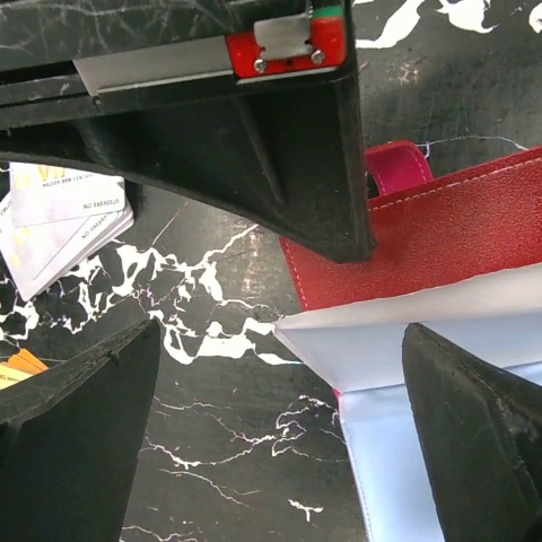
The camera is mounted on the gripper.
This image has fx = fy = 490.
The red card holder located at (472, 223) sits 8.3 centimetres from the gripper's fingertips.
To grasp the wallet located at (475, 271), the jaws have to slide right.
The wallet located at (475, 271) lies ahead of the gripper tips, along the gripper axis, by 3.2 centimetres.
